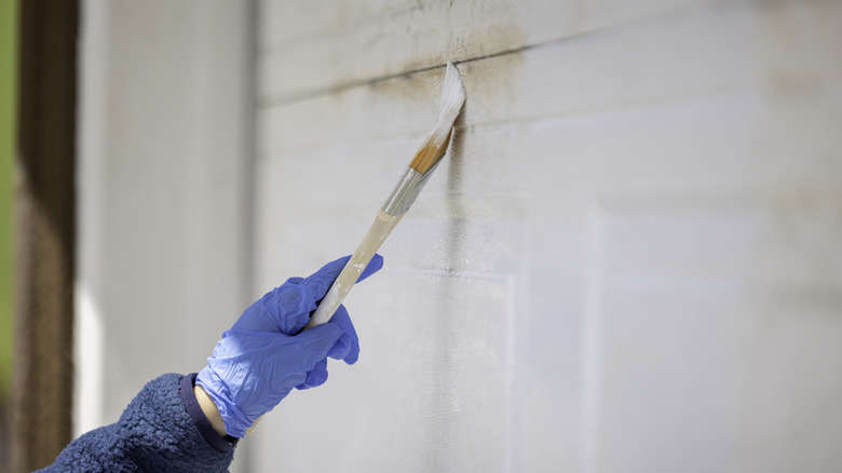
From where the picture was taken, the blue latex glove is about 0.690 metres away.
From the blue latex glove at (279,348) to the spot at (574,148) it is 0.241 metres.
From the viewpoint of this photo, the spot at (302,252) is 0.941 metres away.
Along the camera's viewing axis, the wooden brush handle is 0.688 metres out.
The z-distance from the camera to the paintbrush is 0.679 metres.
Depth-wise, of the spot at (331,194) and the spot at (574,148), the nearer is the spot at (574,148).
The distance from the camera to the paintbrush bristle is 0.712 metres.
